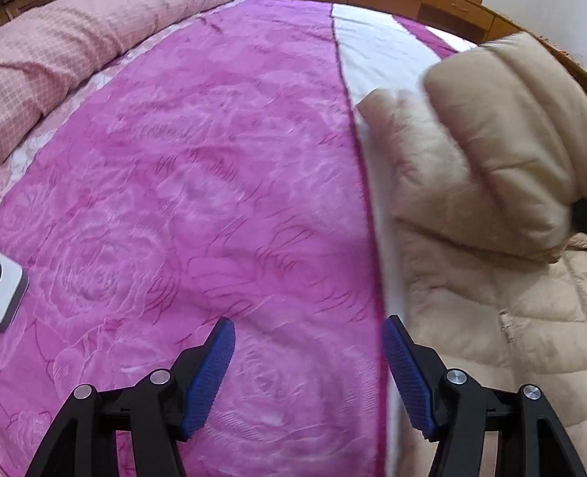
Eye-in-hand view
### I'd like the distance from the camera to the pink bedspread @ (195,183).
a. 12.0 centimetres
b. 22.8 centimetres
b.

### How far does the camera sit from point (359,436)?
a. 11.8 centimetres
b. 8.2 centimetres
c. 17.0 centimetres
a.

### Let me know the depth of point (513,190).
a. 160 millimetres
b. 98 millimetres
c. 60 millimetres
b.

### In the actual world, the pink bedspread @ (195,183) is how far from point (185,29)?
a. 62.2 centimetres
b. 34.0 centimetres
a.

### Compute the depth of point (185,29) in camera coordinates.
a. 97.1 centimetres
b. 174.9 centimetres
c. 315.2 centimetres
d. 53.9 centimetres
d.

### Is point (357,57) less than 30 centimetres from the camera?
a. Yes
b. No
b.

